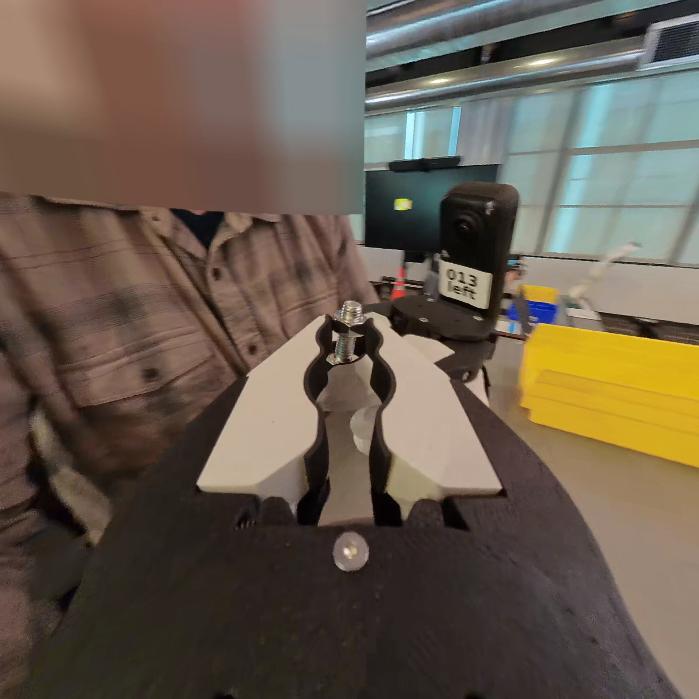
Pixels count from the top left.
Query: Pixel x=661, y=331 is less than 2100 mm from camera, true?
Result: No.
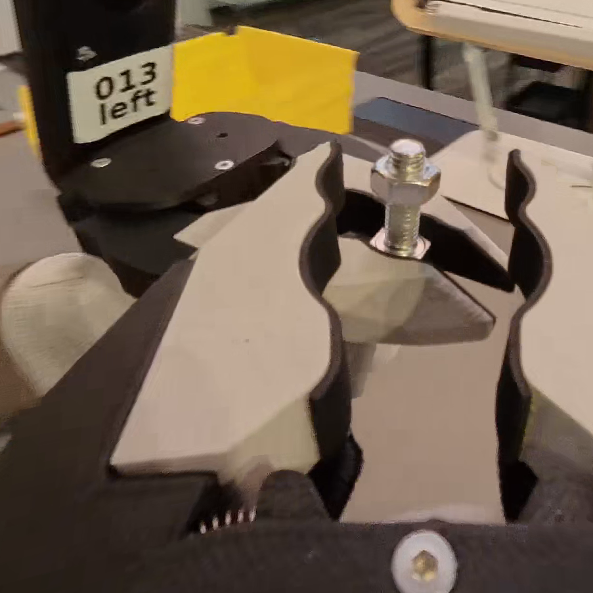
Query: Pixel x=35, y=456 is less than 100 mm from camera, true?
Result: Yes.
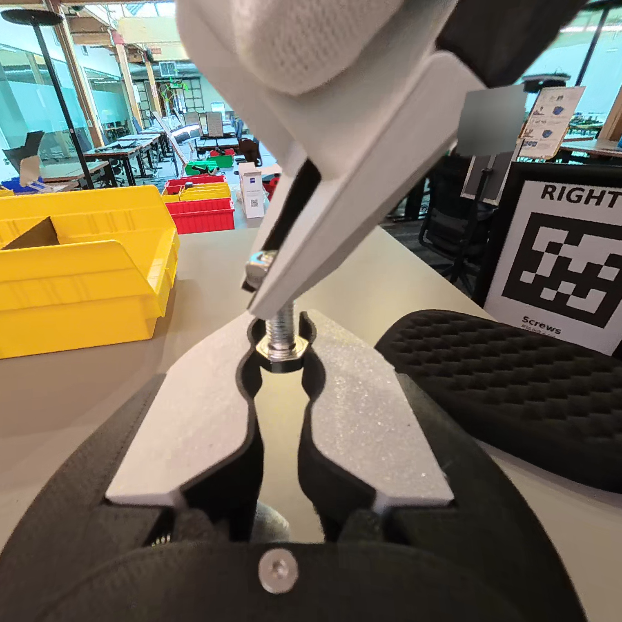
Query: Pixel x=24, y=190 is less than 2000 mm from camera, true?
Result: No.
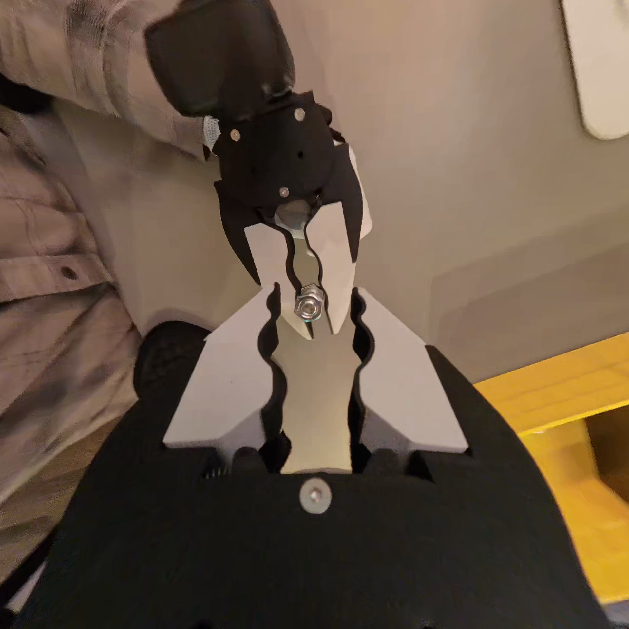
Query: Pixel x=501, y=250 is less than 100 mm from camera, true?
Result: No.
